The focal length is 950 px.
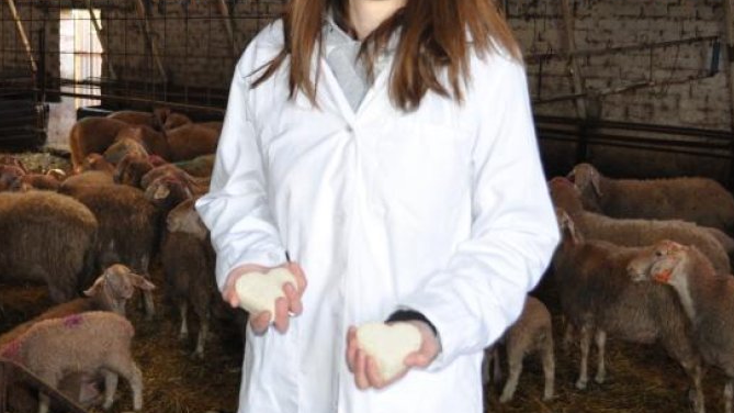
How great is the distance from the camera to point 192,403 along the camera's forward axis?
544cm

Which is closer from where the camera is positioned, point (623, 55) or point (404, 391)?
point (404, 391)

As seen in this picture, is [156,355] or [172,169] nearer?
[156,355]

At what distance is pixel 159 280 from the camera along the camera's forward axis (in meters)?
7.87

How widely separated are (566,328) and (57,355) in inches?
129

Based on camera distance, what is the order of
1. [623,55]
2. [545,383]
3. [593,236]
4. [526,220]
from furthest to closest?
[623,55], [593,236], [545,383], [526,220]

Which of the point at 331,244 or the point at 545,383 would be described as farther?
the point at 545,383

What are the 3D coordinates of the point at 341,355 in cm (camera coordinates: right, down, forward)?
(-5, 29, 185)

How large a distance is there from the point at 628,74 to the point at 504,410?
672 cm

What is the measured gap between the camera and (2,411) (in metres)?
3.51

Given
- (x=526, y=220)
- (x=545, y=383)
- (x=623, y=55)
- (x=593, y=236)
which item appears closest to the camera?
(x=526, y=220)

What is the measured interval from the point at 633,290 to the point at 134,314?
3.52 metres

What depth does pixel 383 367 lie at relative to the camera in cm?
158

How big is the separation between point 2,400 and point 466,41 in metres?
2.48

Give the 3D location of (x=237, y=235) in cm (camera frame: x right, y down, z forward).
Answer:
(-26, 6, 191)

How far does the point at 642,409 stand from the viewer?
5548mm

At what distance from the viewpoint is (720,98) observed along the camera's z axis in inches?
412

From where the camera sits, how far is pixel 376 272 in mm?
1820

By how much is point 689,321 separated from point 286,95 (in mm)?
4148

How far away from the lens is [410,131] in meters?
1.80

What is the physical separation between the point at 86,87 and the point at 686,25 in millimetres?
11306

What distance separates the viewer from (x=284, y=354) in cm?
190

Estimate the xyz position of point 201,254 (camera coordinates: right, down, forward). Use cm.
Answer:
(-110, 31, 629)
